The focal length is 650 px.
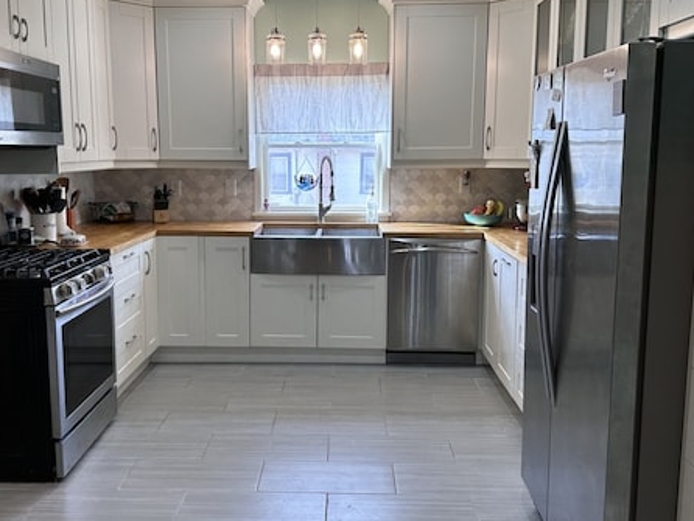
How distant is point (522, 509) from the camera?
8.69 feet

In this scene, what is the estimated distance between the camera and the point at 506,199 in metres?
4.71

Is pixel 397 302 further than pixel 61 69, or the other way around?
pixel 397 302

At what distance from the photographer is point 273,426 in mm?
3371

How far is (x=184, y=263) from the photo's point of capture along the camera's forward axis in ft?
13.8

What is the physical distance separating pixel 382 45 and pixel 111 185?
2.21m

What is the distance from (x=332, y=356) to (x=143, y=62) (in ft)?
7.58

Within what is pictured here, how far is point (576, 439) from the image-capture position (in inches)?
81.1

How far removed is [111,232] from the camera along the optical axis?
408cm

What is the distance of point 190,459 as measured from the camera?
3.01 m

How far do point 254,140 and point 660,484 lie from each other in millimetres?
3574

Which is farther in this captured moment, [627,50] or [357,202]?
[357,202]

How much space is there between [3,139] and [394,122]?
2416mm

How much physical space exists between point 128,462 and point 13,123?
5.26ft

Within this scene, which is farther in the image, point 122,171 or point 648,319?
point 122,171

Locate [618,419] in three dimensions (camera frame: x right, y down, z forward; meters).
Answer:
(0.71, 0.42, 1.76)

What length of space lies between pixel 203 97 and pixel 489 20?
6.33 ft

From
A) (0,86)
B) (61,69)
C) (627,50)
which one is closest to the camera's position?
(627,50)

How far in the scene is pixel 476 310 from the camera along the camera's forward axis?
4.24 m

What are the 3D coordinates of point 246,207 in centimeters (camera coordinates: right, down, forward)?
(-74, -39, 478)

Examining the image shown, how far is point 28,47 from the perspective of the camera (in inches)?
119

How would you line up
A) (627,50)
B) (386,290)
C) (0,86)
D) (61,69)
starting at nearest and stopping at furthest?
(627,50), (0,86), (61,69), (386,290)

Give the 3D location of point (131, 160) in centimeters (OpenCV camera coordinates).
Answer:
(-144, -66, 427)
